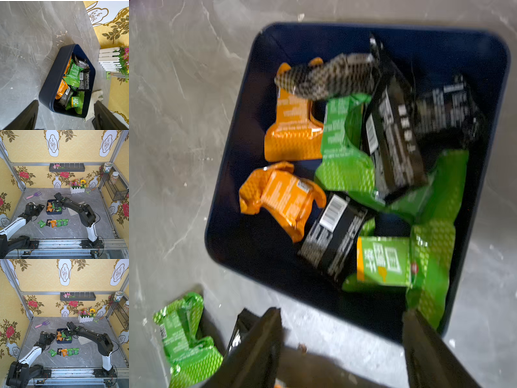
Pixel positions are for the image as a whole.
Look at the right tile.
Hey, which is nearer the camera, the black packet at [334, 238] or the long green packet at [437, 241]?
The long green packet.
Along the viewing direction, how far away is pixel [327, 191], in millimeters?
200 mm.
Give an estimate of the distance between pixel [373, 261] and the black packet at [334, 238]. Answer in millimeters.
39 mm.
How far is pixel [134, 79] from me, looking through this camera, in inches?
12.9 in.
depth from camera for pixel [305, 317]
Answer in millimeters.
211 mm.
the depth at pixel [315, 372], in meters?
0.202 m.
